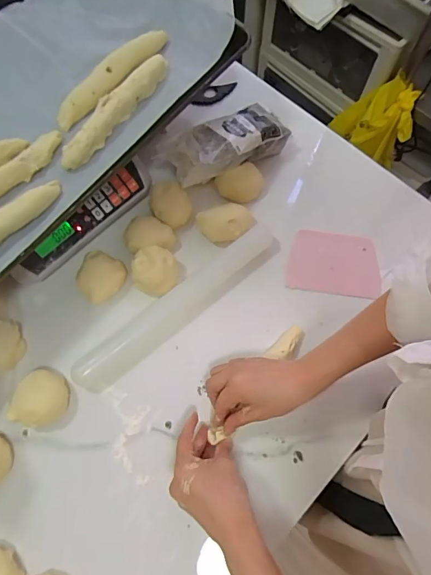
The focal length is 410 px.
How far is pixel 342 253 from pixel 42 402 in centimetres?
44.1

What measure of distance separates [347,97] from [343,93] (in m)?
0.023

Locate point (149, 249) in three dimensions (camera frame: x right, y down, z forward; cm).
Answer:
(-8.9, -5.2, 55.2)

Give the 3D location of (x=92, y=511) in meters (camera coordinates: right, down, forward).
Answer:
(-0.142, 0.256, 0.482)

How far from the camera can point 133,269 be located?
0.550 meters

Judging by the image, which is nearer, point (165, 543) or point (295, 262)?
point (165, 543)

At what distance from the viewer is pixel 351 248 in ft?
1.971

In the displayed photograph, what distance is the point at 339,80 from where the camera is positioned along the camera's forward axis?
4.282ft

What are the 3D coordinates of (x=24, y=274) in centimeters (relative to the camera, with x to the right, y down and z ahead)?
(-26.0, -1.8, 55.8)

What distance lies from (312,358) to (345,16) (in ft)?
3.599

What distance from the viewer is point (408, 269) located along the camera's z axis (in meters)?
0.377

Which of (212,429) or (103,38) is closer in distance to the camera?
(212,429)

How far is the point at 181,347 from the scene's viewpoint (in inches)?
21.45

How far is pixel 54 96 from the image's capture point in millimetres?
566

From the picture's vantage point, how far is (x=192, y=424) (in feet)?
1.554

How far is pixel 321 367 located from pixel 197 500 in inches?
6.98

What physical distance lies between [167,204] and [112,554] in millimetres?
431

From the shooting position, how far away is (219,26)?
0.554 meters

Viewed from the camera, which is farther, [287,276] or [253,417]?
[287,276]

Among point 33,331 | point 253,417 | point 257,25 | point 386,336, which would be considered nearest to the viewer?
point 386,336

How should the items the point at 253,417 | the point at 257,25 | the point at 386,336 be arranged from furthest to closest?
the point at 257,25, the point at 253,417, the point at 386,336

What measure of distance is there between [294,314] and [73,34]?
0.509m

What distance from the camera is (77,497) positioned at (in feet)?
1.596
